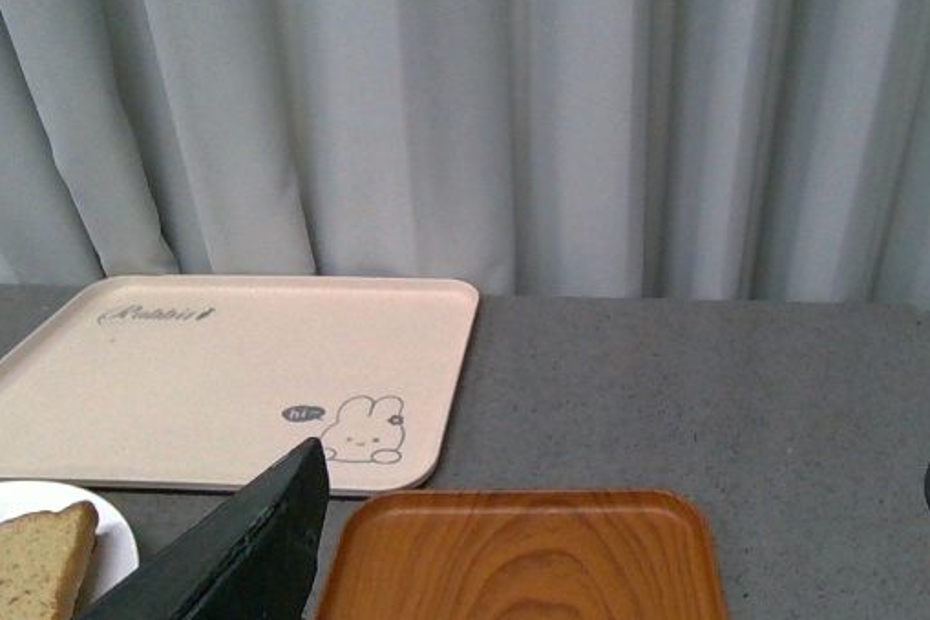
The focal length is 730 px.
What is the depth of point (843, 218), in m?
0.64
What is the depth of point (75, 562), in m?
0.36
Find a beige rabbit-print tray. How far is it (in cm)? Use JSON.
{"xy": [183, 379], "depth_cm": 57.2}
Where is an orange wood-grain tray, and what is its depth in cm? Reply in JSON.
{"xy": [475, 604], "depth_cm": 39.7}
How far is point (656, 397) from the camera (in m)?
0.56
